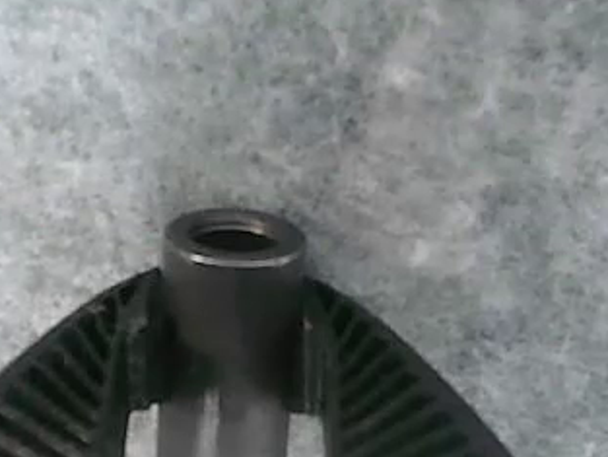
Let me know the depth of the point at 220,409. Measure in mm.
About 115 mm.
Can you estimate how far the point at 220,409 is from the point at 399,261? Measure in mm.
About 33 mm.
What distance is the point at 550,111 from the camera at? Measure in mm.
About 118 mm.
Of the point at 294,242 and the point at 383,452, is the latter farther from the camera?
No.
